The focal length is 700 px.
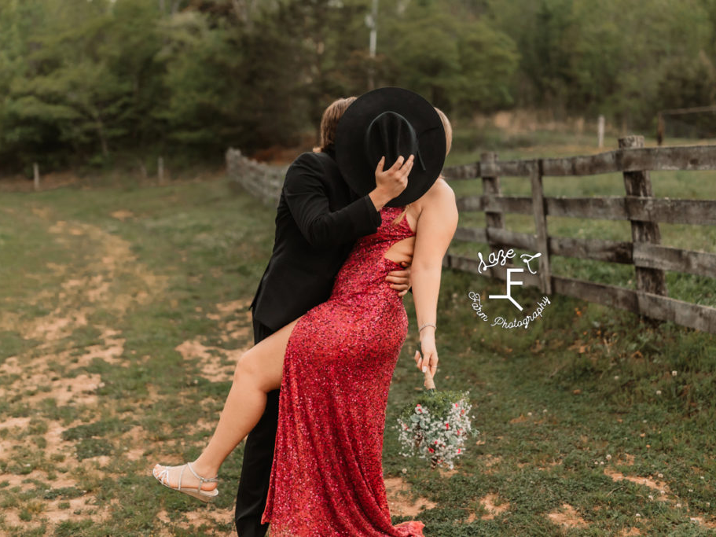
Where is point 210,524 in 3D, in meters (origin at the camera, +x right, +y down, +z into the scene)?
(-0.82, 1.42, 3.89)

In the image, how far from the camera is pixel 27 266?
38.8 feet

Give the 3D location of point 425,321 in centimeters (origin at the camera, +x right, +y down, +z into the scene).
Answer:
(29, 23, 300)

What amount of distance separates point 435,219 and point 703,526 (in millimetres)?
2093

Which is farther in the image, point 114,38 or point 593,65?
point 593,65

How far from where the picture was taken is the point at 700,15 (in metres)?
38.7

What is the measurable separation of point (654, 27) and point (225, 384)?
4412cm

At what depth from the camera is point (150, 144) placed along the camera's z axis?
40.3m

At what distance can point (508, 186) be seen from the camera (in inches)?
649

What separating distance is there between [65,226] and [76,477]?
14978mm

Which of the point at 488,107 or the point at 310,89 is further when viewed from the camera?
the point at 488,107

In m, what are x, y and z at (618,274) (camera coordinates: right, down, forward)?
(2.55, 0.06, 6.88)

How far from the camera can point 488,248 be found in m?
8.77

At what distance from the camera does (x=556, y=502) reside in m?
3.91

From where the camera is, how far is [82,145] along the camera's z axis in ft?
130

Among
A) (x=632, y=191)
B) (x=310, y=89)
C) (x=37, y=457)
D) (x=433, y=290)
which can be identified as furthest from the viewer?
(x=310, y=89)

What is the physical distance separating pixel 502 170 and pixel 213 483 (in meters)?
5.72

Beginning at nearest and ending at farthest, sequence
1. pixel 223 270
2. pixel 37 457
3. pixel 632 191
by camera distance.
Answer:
pixel 37 457 → pixel 632 191 → pixel 223 270

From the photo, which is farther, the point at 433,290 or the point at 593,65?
the point at 593,65

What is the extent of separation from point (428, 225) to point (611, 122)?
153 feet

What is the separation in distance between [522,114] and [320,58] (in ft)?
38.2

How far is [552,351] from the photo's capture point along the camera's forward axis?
6.24 meters

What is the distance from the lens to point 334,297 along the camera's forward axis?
3.00 metres
